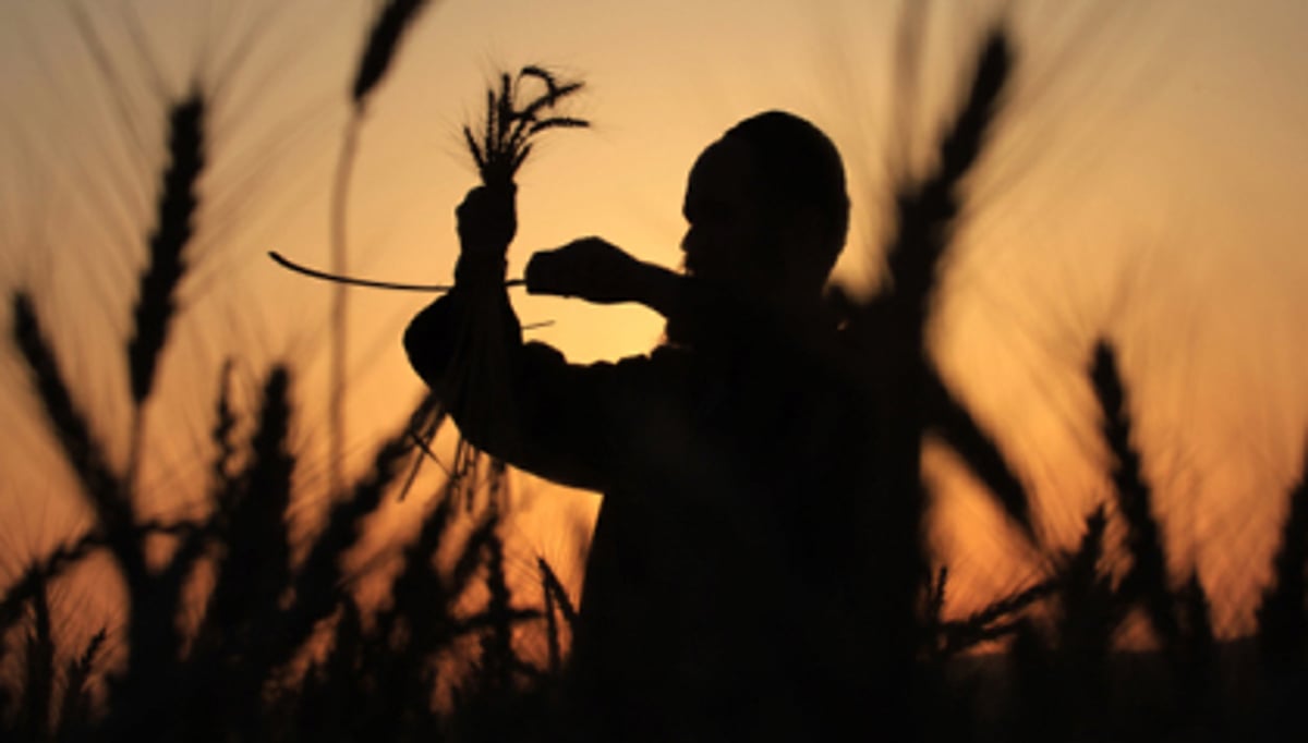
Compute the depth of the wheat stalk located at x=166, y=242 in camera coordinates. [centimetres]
70.4 centimetres
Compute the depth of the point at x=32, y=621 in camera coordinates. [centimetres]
65.0 centimetres
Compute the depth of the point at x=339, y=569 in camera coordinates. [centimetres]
58.7 centimetres
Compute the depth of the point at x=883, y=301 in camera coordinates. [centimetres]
47.4 centimetres
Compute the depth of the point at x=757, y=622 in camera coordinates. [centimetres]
51.2 centimetres
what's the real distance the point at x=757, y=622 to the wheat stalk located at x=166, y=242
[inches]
10.7 inches
